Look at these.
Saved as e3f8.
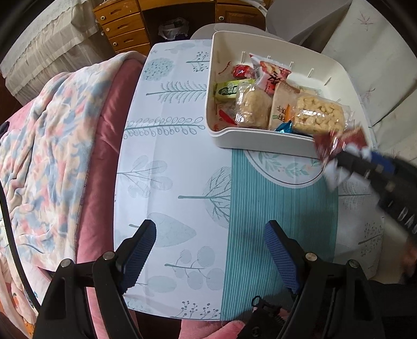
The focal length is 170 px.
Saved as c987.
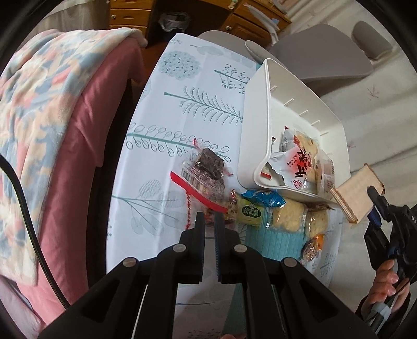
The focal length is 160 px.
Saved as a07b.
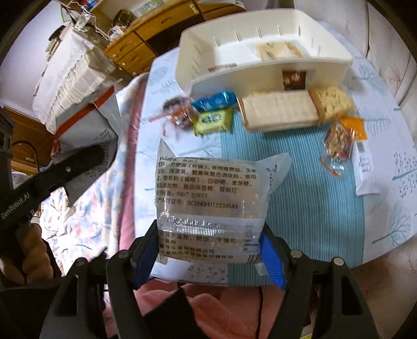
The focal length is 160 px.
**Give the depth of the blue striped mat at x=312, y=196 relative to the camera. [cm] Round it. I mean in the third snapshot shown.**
Around 19 cm.

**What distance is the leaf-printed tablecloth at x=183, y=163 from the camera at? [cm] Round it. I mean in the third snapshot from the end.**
28 cm, roughly.

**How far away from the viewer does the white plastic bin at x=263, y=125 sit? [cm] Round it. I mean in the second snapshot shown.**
20 cm, roughly.

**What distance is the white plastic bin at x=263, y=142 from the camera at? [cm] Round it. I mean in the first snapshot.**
It's about 23 cm away.

